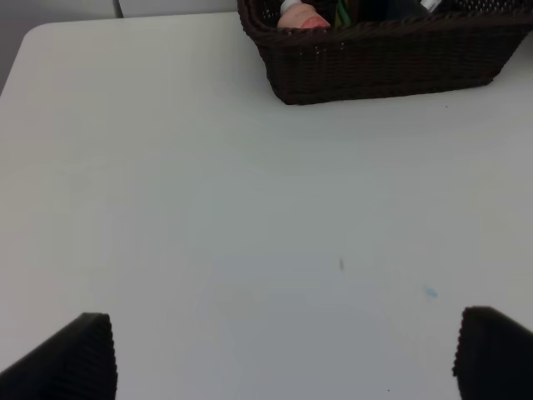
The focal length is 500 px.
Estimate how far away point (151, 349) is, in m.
0.36
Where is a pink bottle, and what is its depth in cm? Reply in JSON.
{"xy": [300, 14], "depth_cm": 49.1}
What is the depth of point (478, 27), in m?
0.44
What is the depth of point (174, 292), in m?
0.39
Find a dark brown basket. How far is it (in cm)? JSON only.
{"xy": [382, 59], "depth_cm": 46.3}
